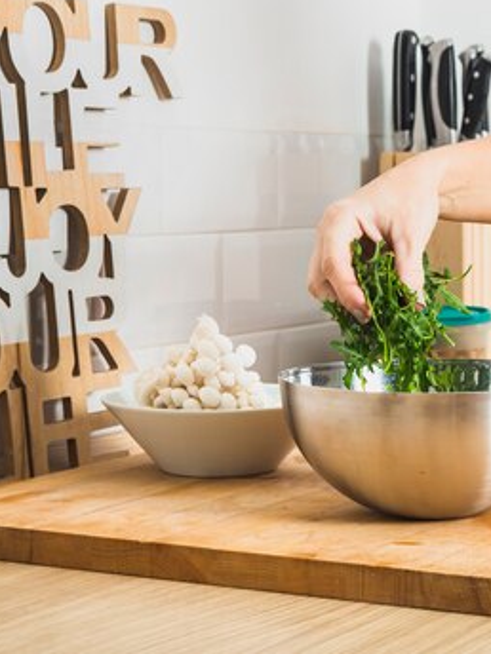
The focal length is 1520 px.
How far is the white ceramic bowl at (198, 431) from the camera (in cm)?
138.4
